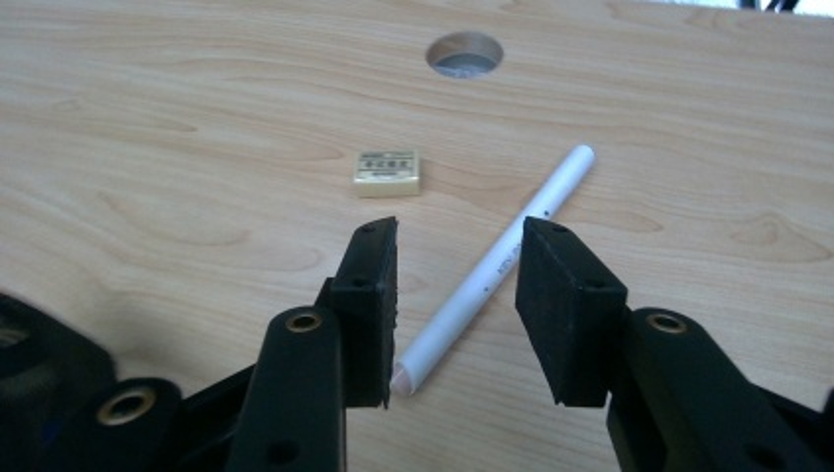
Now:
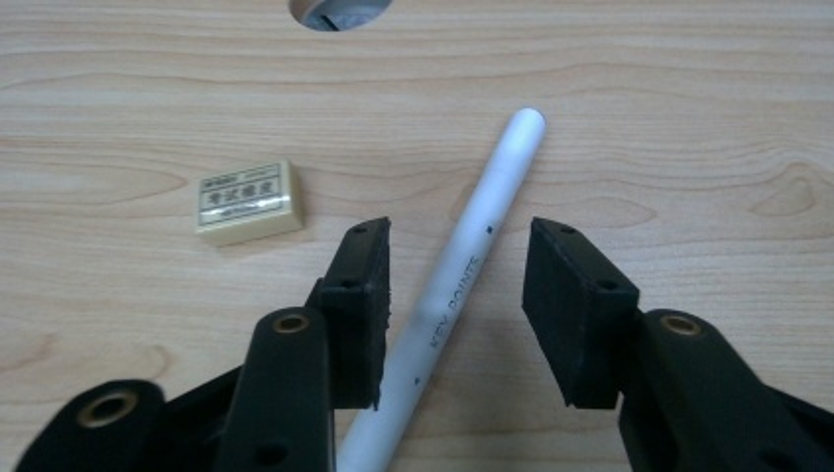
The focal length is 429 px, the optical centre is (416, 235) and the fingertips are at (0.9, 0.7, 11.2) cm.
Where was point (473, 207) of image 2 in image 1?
[534, 203]
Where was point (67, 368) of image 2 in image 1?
[255, 251]
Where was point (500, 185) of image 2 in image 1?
[556, 192]
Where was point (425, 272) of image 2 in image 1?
[497, 237]
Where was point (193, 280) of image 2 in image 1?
[342, 214]
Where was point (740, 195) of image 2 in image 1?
[725, 226]
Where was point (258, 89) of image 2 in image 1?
[398, 106]
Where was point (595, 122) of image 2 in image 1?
[630, 164]
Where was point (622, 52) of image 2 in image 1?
[658, 123]
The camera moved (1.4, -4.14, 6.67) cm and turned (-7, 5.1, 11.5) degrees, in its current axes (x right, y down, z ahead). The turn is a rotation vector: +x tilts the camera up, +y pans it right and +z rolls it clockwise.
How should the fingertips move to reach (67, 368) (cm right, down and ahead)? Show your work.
In image 1: (255, 251)
Lens distortion: small
With the camera's turn undone = (255, 251) rotated by (7, -5.1, -11.5) degrees = (212, 235)
Disparity in x = 212 - 67 = 145 px
Pixels from centre = 212 - 416 = -204 px
Depth = (focal length · move right - pixels from centre · move ahead) / disparity = (429 · 1.4 - (-204) · 6.67) / 145 = (600.6 - (-1360.68)) / 145 = 1961.28 / 145 = 13.5 cm
Right of the camera = (x - centre x) · depth / focal length = (67 - 416) · 13.5 / 429 = -11.0 cm
Down from the camera = (y - centre y) · depth / focal length = (368 - 235) · 13.5 / 429 = 4.2 cm
From the fingertips = (right, down, depth) - fingertips = (-11.0, 4.2, 13.5) - (0.9, 0.7, 11.2) = (-11.9, 3.5, 2.3) cm
Between the fingers? no
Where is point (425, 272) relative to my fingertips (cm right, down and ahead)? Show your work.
In image 1: (497, 237)
Lens distortion: small
With the camera's turn undone = (497, 237) rotated by (7, -5.1, -11.5) degrees = (452, 173)
Disparity in y = 173 - 272 = -99 px
Pixels from centre = 173 - 235 = -62 px
Depth = (focal length · move down - pixels from centre · move ahead) / disparity = (429 · (-4.14) - (-62) · 6.67) / (-99) = (-1776.06 - (-413.54)) / (-99) = -1362.52 / (-99) = 13.8 cm
Right of the camera = (x - centre x) · depth / focal length = (425 - 416) · 13.8 / 429 = 0.3 cm
Down from the camera = (y - centre y) · depth / focal length = (272 - 235) · 13.8 / 429 = 1.2 cm
From the fingertips = (right, down, depth) - fingertips = (0.3, 1.2, 13.8) - (0.9, 0.7, 11.2) = (-0.6, 0.5, 2.6) cm
Between the fingers? no
